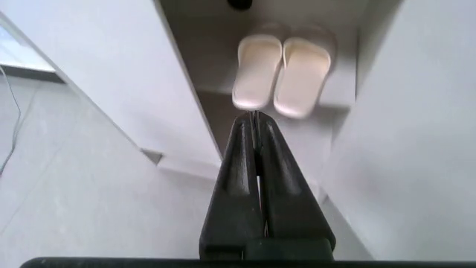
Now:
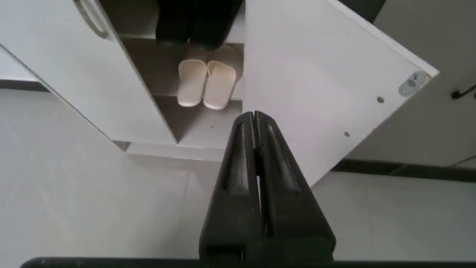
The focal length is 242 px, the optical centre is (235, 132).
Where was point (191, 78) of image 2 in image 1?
[256, 65]
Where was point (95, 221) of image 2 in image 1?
[107, 250]
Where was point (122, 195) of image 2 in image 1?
[145, 220]
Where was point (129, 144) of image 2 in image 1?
[162, 156]
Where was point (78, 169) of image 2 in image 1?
[101, 178]
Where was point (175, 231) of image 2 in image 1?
out of view
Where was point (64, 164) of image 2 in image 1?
[88, 171]
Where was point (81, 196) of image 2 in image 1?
[98, 213]
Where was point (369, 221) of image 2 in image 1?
out of view
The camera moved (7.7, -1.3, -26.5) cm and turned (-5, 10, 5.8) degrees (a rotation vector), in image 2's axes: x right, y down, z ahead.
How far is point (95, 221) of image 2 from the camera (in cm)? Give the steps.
In image 1: (107, 250)
Lens distortion: small
Corrected for the turn = (107, 250) rotated by (5, -10, -5.8) degrees = (67, 251)
Parallax in y = 251 - 221 = 30 px
Pixels from centre = 251 - 132 = 119 px
Depth = (focal length · move down - pixels from centre · move ahead) / parallax = (242 · (-1.3) - 119 · (-26.5)) / 30 = (-314.6 - (-3153.5)) / 30 = 2838.9 / 30 = 94.6 cm
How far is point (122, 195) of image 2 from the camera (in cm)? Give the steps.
In image 1: (145, 220)
Lens distortion: small
Corrected for the turn = (145, 220) rotated by (5, -10, -5.8) degrees = (106, 214)
Parallax in y = 214 - 195 = 19 px
Pixels from centre = 214 - 132 = 82 px
Depth = (focal length · move down - pixels from centre · move ahead) / parallax = (242 · (-1.3) - 82 · (-26.5)) / 19 = (-314.6 - (-2173)) / 19 = 1858.4 / 19 = 97.8 cm
